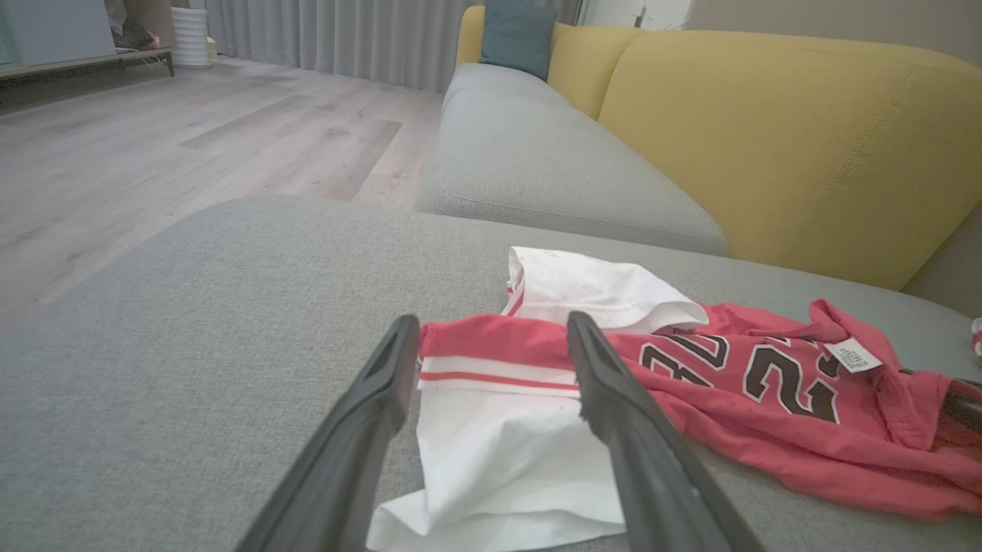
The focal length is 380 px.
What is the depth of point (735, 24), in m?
1.24
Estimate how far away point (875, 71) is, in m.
0.51
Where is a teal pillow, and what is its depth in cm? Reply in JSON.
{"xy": [519, 21], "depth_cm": 228.5}
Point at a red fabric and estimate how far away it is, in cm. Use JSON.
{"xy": [888, 458], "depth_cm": 20.3}
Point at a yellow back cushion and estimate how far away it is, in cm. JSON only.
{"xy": [813, 133], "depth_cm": 57.1}
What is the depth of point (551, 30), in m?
2.35
